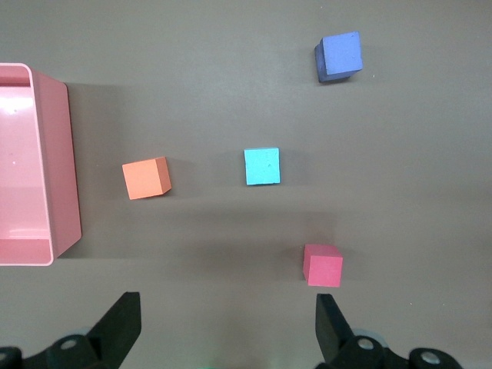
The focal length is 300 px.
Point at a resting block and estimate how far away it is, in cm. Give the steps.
Position in the image: (324, 259)
Opposite edges: (321, 285), (324, 244)
Apparent size = √((324 - 321)² + (285 - 244)²) = 41 px
Actual size ≈ 7.6 cm
Depth = focal length · actual size / apparent size = 300 · 7.6 / 41 = 55.6 cm
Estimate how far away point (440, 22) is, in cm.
51.8
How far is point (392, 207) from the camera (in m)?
0.575
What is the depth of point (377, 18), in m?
0.517
